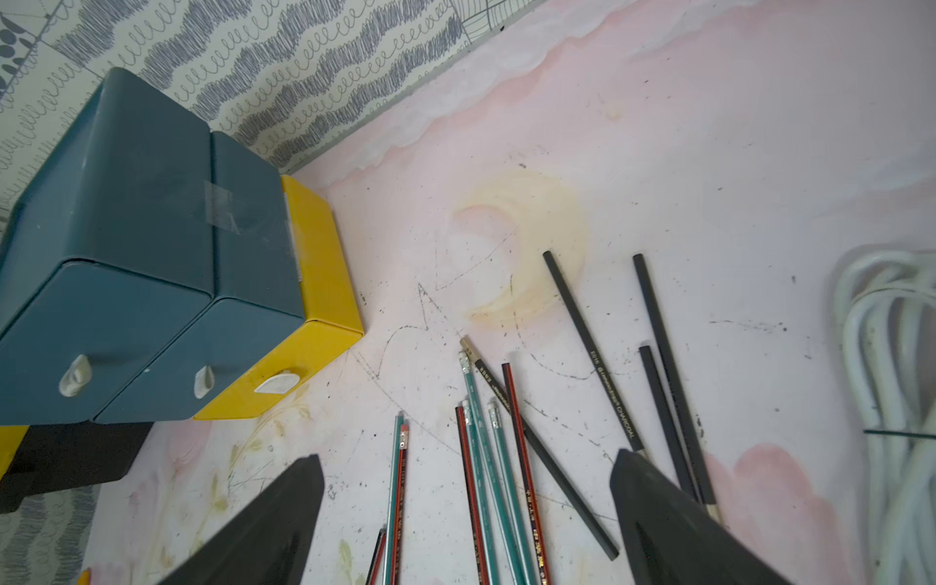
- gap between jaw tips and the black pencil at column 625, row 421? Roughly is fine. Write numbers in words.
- Seven inches.
